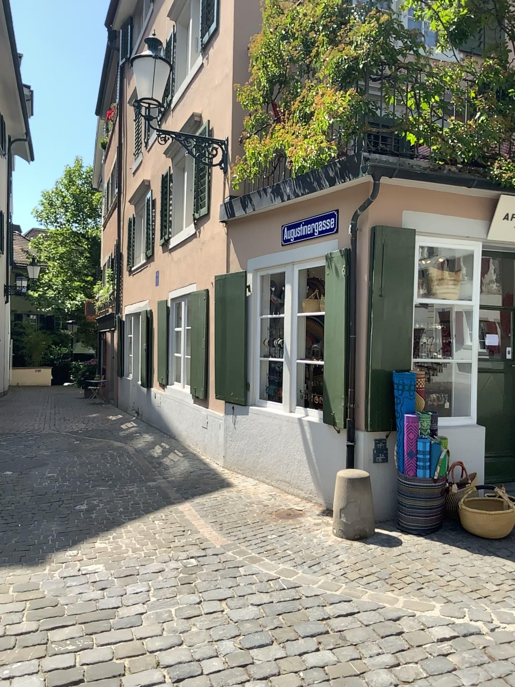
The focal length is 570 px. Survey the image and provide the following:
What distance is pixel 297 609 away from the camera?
3.27 meters

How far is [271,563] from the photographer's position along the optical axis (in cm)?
388

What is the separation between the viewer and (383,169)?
4805 millimetres

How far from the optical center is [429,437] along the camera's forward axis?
4.51m

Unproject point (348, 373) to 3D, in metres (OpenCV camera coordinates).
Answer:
(0.75, 0.26, 4.80)

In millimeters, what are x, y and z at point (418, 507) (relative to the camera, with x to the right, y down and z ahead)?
(1261, 1306, 4523)

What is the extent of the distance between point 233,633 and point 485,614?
142 centimetres

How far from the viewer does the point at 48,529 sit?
4660 mm

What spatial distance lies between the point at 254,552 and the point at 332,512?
0.77 meters

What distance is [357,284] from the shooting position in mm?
4809

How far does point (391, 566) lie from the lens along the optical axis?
3848mm

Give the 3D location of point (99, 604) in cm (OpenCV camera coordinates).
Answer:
(-93, 154, 337)

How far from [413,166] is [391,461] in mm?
2476

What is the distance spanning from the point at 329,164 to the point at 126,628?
387 cm

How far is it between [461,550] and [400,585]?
80 centimetres

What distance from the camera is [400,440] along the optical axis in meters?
4.75

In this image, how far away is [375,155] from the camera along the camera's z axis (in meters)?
4.78
